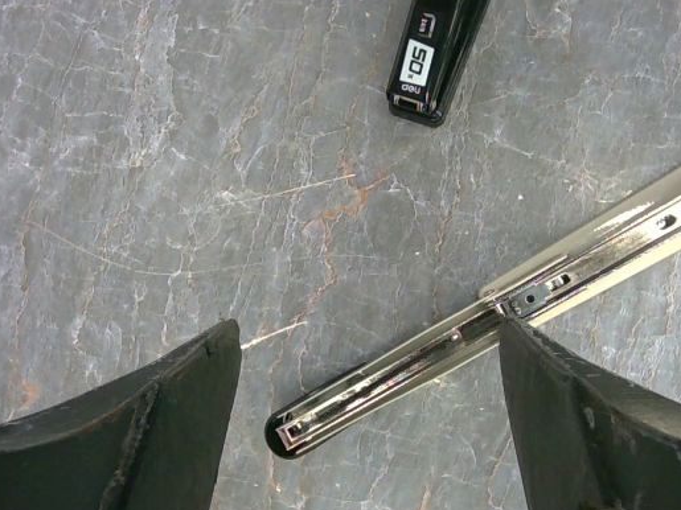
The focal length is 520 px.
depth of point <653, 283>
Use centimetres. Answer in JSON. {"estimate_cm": 25.5}
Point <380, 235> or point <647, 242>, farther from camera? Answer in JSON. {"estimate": "point <380, 235>"}
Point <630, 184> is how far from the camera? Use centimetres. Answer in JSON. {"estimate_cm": 25.8}
